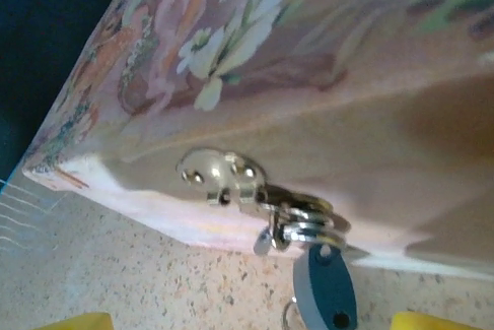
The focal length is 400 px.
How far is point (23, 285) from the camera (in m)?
0.350
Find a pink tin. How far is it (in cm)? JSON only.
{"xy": [345, 28], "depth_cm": 5.8}
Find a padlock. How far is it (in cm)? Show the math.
Pixel: (325, 292)
Edge pixels: (294, 296), (352, 283)
Apparent size = √((352 - 294)² + (296 - 283)²) = 59 px
Real size ≈ 1.7 cm
Distance from the camera = focal length × real size / apparent size = 400 × 1.7 / 59 = 11.5 cm
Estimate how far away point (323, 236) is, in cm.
9.3
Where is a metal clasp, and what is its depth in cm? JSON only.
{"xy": [224, 180], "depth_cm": 8.3}
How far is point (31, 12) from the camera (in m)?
0.621
